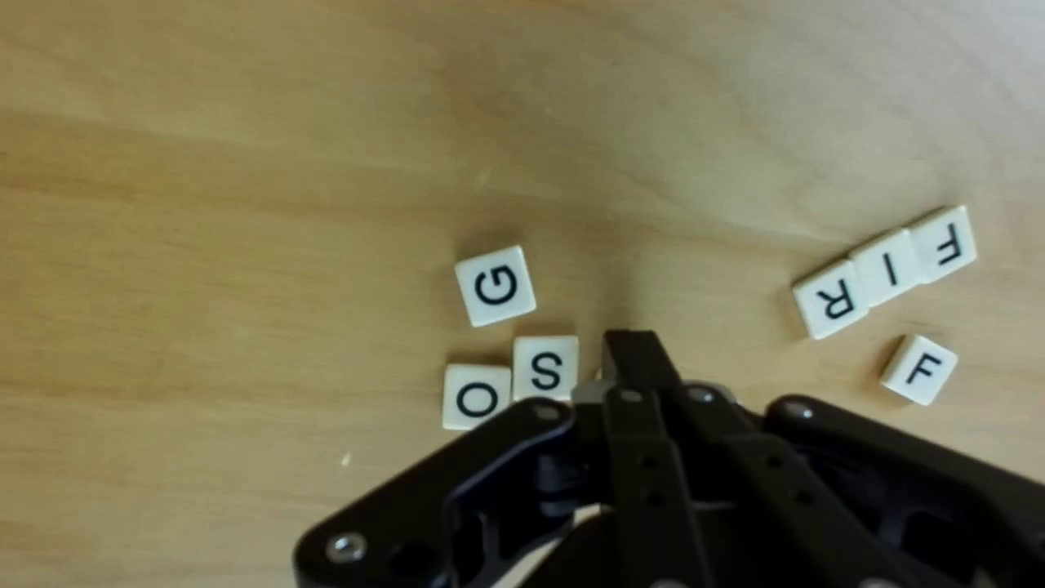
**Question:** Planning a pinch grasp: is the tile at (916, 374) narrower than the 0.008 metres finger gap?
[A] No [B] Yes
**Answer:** A

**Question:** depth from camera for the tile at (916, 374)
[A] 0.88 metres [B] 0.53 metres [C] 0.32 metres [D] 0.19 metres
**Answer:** D

